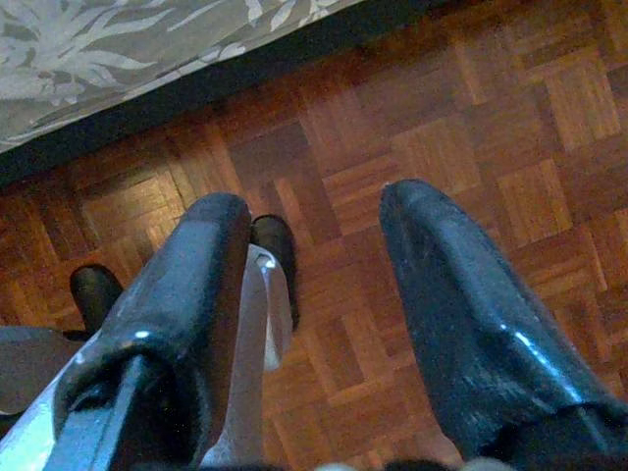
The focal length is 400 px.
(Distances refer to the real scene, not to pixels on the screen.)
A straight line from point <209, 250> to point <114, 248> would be 68 cm long.
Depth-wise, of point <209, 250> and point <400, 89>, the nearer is point <209, 250>.
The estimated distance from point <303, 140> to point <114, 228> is 35 cm.
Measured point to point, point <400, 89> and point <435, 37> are 10 cm apart.
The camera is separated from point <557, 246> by 70 cm.
